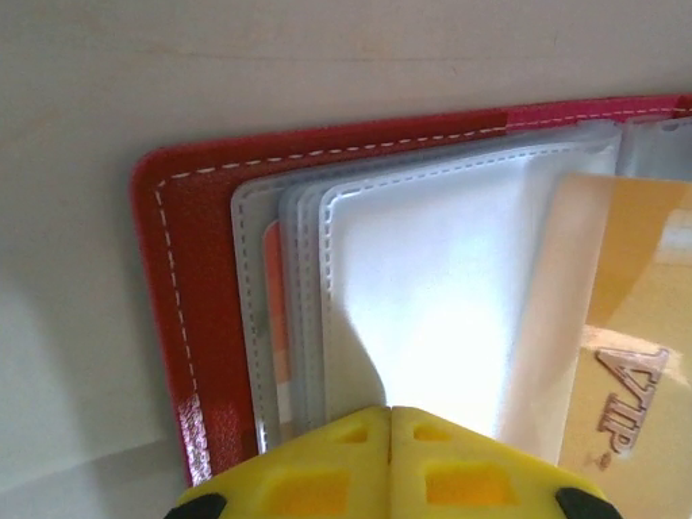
<question>Which is at a greater distance from the camera, the gold card near column 665, row 320 or the card holder near column 199, row 306?
Options: the card holder | the gold card</question>
<answer>the gold card</answer>
<question>Which is at a greater distance from the camera, pixel column 668, row 357 or pixel column 237, row 118?
Options: pixel column 237, row 118 | pixel column 668, row 357</question>
<answer>pixel column 668, row 357</answer>
<question>Which is at a greater distance from the camera, pixel column 549, row 85 or pixel column 183, row 502?
Options: pixel column 183, row 502 | pixel column 549, row 85</question>
<answer>pixel column 549, row 85</answer>
<question>What's the camera's distance to pixel column 211, row 360?
Options: 52 mm | 34 mm | 123 mm | 80 mm</question>
<answer>80 mm</answer>
